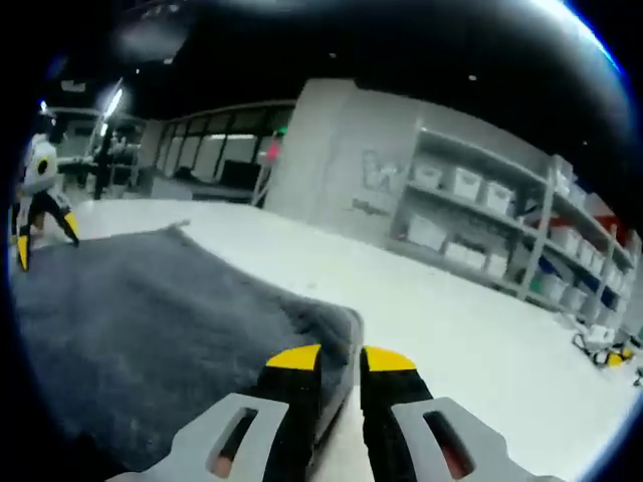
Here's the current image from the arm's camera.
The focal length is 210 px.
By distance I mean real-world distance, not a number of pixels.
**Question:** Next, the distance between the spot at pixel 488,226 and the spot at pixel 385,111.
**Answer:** roughly 1.93 metres

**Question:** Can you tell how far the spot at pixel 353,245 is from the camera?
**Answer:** 0.73 metres.

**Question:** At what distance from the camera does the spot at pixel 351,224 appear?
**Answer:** 2.63 metres, roughly.

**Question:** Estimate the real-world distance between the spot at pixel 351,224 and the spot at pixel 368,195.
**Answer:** 0.42 metres or so.

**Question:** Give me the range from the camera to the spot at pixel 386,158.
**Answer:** The camera is 2.39 metres from the spot at pixel 386,158.

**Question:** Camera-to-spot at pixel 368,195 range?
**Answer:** Maybe 2.52 metres.

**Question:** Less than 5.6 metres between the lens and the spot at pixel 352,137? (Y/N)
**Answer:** Y

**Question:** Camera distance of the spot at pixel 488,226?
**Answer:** Close to 2.07 metres.

